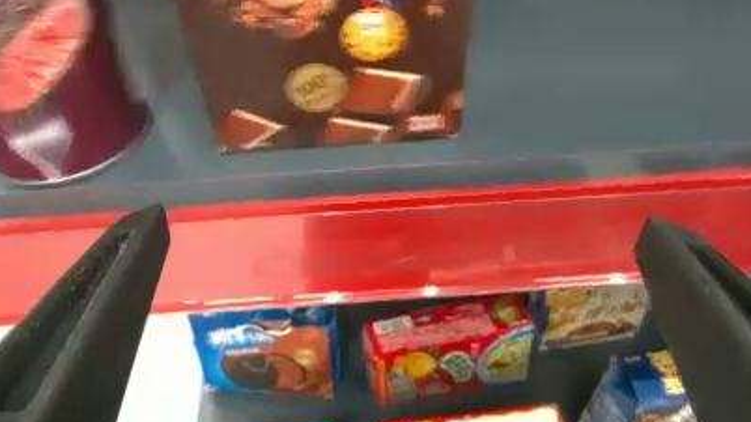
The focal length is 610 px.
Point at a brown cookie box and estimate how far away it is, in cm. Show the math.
Pixel: (325, 27)
Edges: (187, 38), (469, 38)
Size in pixels = 469 - 187 = 282 px
Physical size ≈ 8.6 cm
Depth = focal length × physical size / size in pixels = 610 × 8.6 / 282 = 18.6 cm
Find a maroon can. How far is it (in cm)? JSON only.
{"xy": [27, 55], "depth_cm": 18.5}
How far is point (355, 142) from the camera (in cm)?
21.5
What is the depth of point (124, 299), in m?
0.10
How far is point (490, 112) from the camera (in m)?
0.22
